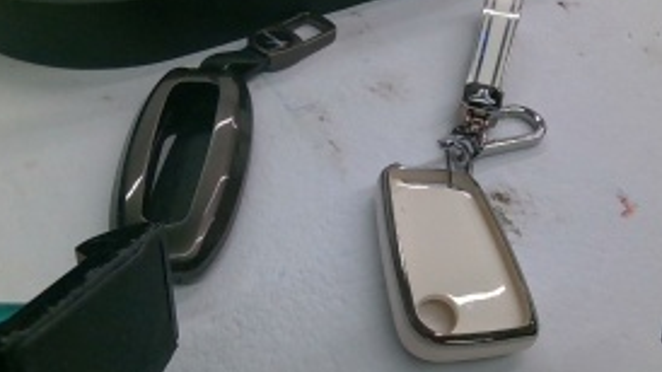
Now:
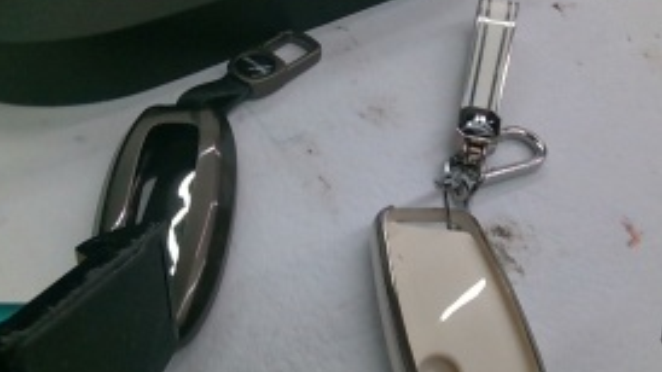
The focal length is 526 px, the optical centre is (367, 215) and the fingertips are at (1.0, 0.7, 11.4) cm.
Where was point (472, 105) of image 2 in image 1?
[476, 81]
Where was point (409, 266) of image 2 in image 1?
[411, 219]
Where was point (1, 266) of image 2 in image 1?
[29, 203]
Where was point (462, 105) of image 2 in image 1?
[467, 81]
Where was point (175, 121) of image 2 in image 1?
[196, 81]
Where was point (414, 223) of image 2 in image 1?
[417, 183]
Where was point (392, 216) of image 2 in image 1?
[397, 174]
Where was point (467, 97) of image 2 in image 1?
[472, 75]
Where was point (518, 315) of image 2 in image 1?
[513, 267]
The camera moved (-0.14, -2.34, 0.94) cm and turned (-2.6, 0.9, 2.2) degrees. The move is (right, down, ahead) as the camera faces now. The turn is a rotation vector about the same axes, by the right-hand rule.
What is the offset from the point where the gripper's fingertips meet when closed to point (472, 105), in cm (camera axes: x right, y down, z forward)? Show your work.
Same point in image 1: (476, 81)
Lens distortion: small
Without the rotation = (476, 81) rotated by (2.6, -0.9, -2.2) degrees = (463, 52)
Shift in y = 52 - 105 = -53 px
Pixels from centre = 52 - 215 = -163 px
Depth = (focal length × move down - pixels from centre × move ahead) / shift = (526 × (-2.34) - (-163) × 0.94) / (-53) = (-1230.84 - (-153.22)) / (-53) = -1077.62 / (-53) = 20.3 cm
Right of the camera = (x - centre x) × depth / focal length = (472 - 367) × 20.3 / 526 = 4.1 cm
Down from the camera = (y - centre y) × depth / focal length = (105 - 215) × 20.3 / 526 = -4.2 cm
From the fingertips = (right, down, depth) - fingertips = (4.1, -4.2, 20.3) - (1.0, 0.7, 11.4) = (3.1, -4.9, 8.9) cm
Would closing now pinch that exact spot? no
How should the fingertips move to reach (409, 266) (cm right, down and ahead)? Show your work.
Same point in image 1: (411, 219)
Lens distortion: small
Without the rotation = (411, 219) rotated by (2.6, -0.9, -2.2) degrees = (402, 194)
Shift in y = 194 - 266 = -72 px
Pixels from centre = 194 - 215 = -21 px
Depth = (focal length × move down - pixels from centre × move ahead) / shift = (526 × (-2.34) - (-21) × 0.94) / (-72) = (-1230.84 - (-19.74)) / (-72) = -1211.1 / (-72) = 16.8 cm
Right of the camera = (x - centre x) × depth / focal length = (409 - 367) × 16.8 / 526 = 1.3 cm
Down from the camera = (y - centre y) × depth / focal length = (266 - 215) × 16.8 / 526 = 1.6 cm
From the fingertips = (right, down, depth) - fingertips = (1.3, 1.6, 16.8) - (1.0, 0.7, 11.4) = (0.3, 0.9, 5.4) cm
Would closing now pinch that exact spot? no
